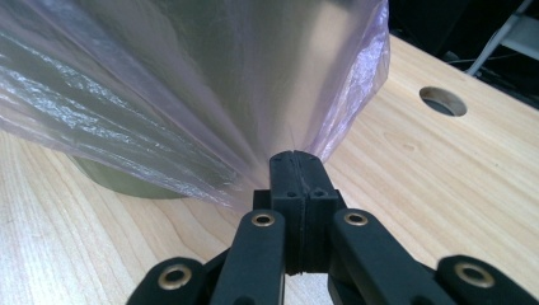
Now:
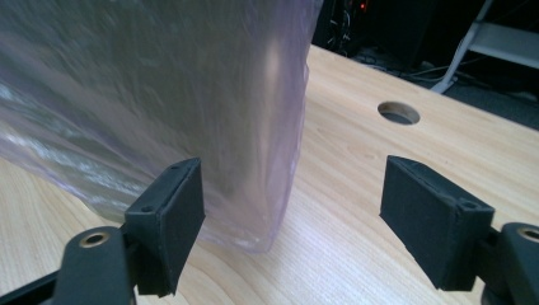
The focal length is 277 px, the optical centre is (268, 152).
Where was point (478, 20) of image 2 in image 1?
[518, 13]
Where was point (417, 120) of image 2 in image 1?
[463, 112]
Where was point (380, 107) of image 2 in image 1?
[422, 92]
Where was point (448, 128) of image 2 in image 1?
[498, 126]
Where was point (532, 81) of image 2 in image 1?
out of view
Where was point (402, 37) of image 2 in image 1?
[431, 22]
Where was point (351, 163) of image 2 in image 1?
[388, 152]
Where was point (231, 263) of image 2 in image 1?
hidden
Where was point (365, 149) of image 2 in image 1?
[404, 138]
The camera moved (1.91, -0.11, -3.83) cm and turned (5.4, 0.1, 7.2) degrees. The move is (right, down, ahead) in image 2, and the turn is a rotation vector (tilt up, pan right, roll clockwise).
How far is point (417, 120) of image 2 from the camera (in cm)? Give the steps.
Same point in image 1: (463, 112)
Lens distortion: small
Corrected for the turn = (463, 112) rotated by (-5.4, -0.1, -7.2) degrees = (455, 115)
Disparity in x = 455 - 417 = 38 px
Pixels from centre = 455 - 268 = 187 px
Depth = (focal length · move right - pixels from centre · move ahead) / disparity = (277 · 1.91 - 187 · (-3.83)) / 38 = (529.07 - (-716.21)) / 38 = 1245.28 / 38 = 32.8 cm
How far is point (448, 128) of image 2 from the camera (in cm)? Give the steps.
Same point in image 1: (498, 126)
Lens distortion: small
Corrected for the turn = (498, 126) rotated by (-5.4, -0.1, -7.2) degrees = (492, 124)
Disparity in x = 492 - 448 = 44 px
Pixels from centre = 492 - 268 = 224 px
Depth = (focal length · move right - pixels from centre · move ahead) / disparity = (277 · 1.91 - 224 · (-3.83)) / 44 = (529.07 - (-857.92)) / 44 = 1386.99 / 44 = 31.5 cm
